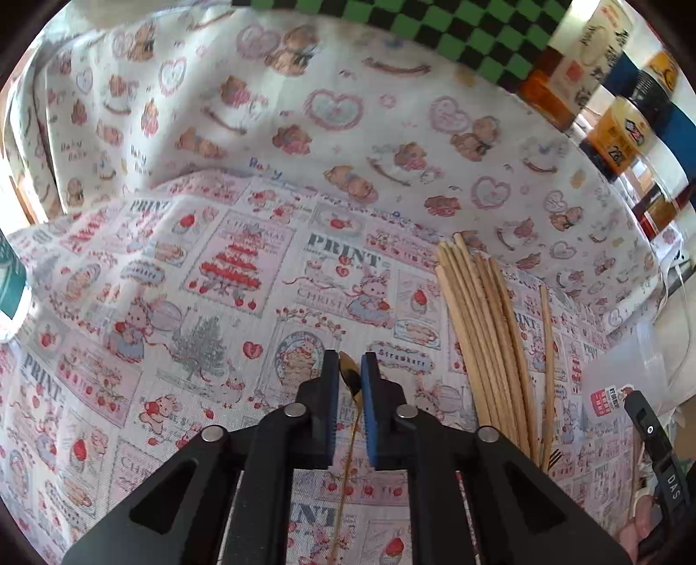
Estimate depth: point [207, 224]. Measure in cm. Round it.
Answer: about 16 cm
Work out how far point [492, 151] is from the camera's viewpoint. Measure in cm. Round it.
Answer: about 15 cm
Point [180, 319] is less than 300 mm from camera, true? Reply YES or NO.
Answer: YES
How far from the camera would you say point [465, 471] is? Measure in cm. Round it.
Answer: about 6 cm
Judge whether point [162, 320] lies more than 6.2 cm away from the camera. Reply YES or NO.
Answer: YES
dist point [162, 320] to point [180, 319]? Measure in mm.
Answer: about 11 mm
